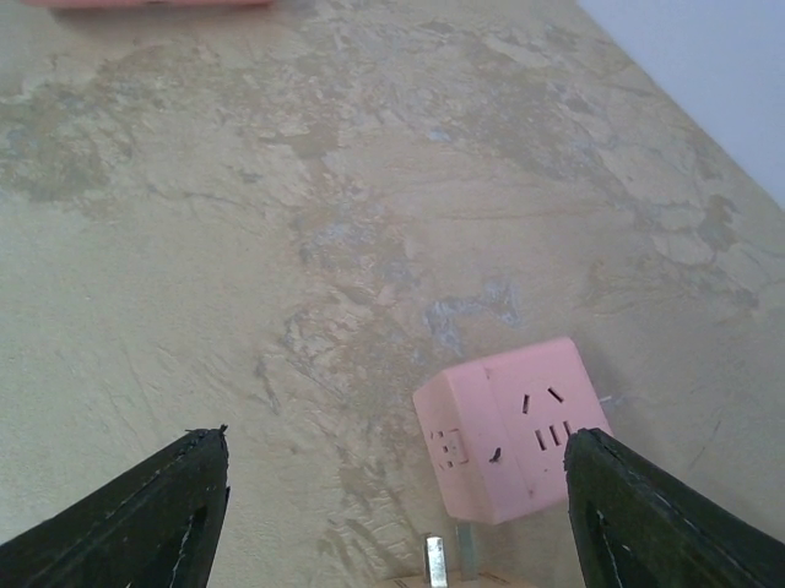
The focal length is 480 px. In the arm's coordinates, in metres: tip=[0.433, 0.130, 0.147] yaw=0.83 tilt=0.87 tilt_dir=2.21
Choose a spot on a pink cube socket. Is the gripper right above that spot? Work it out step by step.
Pink cube socket: at (497, 415)
Where the gripper would land: (331, 477)
Offset right in the image: about 0.055 m
Offset up in the image: about 0.021 m
Image right, in the arm's axes = (cos(yaw), sin(yaw)) = (cos(0.83), sin(0.83)) = (0.675, 0.738)
Image up, in the arm's axes = (-sin(yaw), cos(yaw)) = (-0.738, 0.675)
Move = offset right * image right + offset up * image up = 0.055 * (0.675, 0.738) + 0.021 * (-0.738, 0.675) = (0.022, 0.055) m
Target = tip + move = (0.433, 0.130) + (0.022, 0.055) = (0.455, 0.185) m
Distance to move = sqrt(0.022^2 + 0.055^2) = 0.059 m
Lined up (within 0.02 m)? 0.059 >= 0.02, so no
